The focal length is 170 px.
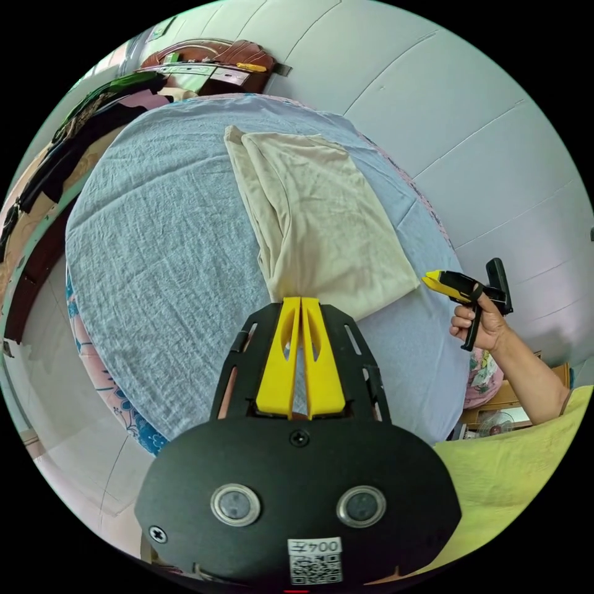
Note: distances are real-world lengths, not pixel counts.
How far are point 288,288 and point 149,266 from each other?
17.6cm

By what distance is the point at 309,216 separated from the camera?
27.3 centimetres

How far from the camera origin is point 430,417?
1.056 feet

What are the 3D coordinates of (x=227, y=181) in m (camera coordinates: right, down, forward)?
(-0.122, -0.208, 0.243)

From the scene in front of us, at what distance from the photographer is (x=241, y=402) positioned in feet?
0.198

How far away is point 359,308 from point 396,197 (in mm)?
636

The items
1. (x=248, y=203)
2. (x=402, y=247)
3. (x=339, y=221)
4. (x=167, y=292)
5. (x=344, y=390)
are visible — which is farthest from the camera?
(x=402, y=247)

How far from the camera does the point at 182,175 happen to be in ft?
0.677

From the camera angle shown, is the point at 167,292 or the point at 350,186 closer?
the point at 167,292

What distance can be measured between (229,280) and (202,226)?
9.1 centimetres

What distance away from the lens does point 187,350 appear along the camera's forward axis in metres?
0.163

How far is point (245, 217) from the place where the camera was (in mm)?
241

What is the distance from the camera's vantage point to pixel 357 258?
11.93 inches

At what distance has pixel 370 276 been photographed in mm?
306

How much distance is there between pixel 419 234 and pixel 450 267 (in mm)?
353

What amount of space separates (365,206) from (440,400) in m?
0.587

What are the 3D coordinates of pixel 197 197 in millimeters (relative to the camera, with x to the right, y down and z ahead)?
(-155, -162, 212)

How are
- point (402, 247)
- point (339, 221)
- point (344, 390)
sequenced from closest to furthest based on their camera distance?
point (344, 390) → point (339, 221) → point (402, 247)

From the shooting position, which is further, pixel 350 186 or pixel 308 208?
pixel 350 186

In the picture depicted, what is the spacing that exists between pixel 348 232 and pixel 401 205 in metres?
0.486

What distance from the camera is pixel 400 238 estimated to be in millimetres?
452

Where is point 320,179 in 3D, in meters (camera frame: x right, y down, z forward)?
(0.051, -0.280, 0.338)

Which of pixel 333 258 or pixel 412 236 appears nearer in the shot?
pixel 333 258
